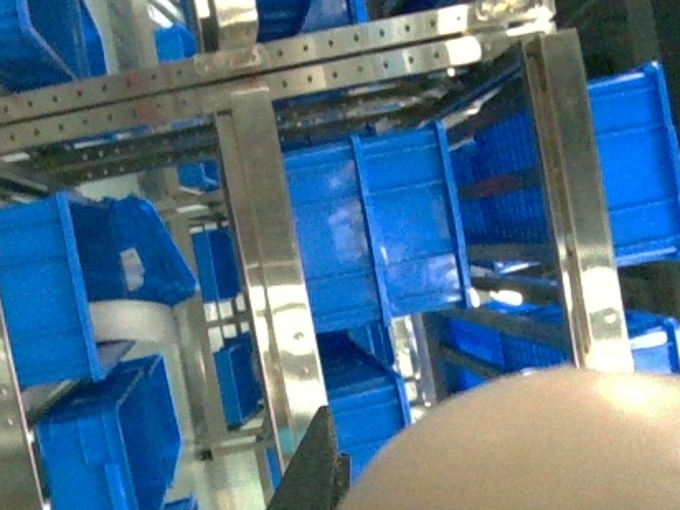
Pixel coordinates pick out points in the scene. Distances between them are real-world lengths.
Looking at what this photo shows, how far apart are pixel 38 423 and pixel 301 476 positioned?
1.393 metres

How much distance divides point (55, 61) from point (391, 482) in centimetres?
148.6

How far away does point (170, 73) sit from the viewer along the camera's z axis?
51.52 inches

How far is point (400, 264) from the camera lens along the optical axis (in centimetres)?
125.8

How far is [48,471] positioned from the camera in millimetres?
1277

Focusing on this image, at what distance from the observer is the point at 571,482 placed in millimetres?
65

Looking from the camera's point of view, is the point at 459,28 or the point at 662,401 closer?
the point at 662,401

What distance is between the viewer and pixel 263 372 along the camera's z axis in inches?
46.11

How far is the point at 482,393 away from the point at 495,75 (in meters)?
1.357

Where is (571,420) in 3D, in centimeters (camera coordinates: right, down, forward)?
(2.5, 1.8, 7.1)

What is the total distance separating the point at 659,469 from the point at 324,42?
1.329 meters

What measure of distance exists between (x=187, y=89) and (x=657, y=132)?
90.1cm

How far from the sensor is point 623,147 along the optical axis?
124.4 centimetres

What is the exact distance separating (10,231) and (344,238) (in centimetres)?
62.2

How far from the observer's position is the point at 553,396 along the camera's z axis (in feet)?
0.246

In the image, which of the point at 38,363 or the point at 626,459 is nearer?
the point at 626,459

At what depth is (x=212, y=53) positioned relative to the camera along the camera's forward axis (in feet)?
4.263

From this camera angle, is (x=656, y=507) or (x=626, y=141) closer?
(x=656, y=507)

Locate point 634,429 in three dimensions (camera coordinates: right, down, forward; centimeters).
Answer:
(3.0, 1.8, 6.8)

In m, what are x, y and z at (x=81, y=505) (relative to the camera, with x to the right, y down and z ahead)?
(-0.513, 0.499, 1.280)

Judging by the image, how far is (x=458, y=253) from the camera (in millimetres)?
1255
